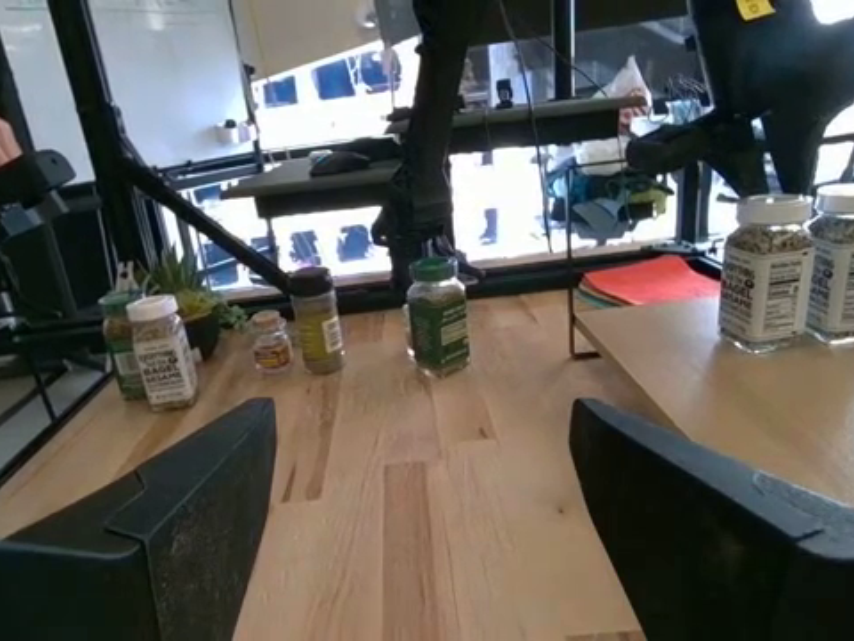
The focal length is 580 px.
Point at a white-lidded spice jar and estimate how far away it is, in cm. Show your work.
Position in the image: (161, 348)
Opposite edges: (147, 297), (178, 407)
Size in pixels = √((178 - 147)² + (407 - 297)²) = 114 px
Actual size ≈ 11.1 cm
Distance = focal length · actual size / size in pixels = 580 · 11.1 / 114 = 56.5 cm
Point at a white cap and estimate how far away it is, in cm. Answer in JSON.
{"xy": [762, 210], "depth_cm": 38.9}
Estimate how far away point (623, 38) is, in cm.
212.8
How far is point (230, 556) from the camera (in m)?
0.082
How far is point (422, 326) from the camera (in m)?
0.546
